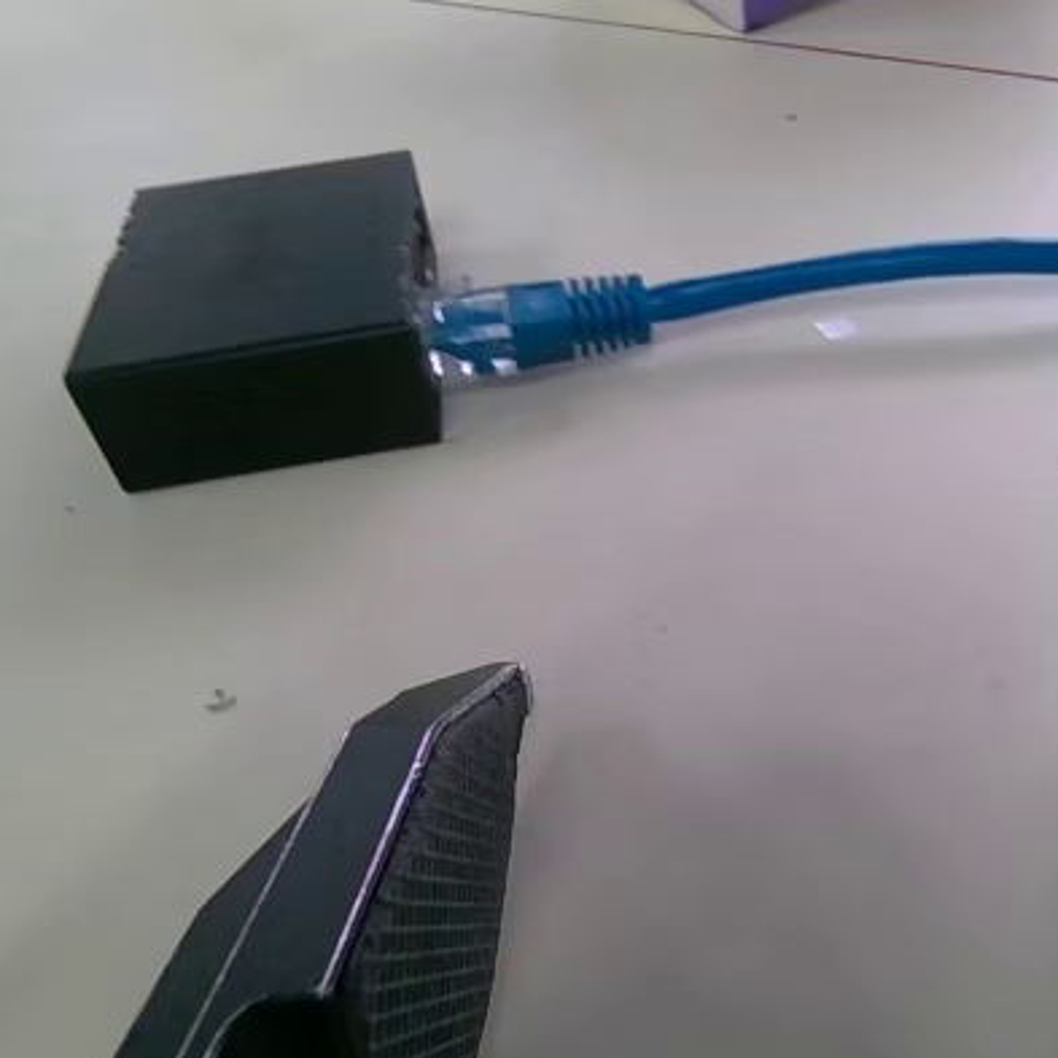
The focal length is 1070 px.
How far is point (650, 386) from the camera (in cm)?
15.3
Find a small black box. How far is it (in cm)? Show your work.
Pixel: (246, 343)
Edge pixels: (77, 350), (414, 295)
Size in the image = √((414 − 77)² + (350 − 295)²) = 341 px
Actual size ≈ 4.4 cm
Depth = focal length × actual size / size in the image = 1070 × 4.4 / 341 = 13.8 cm
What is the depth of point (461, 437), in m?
0.15
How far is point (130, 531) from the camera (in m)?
0.14
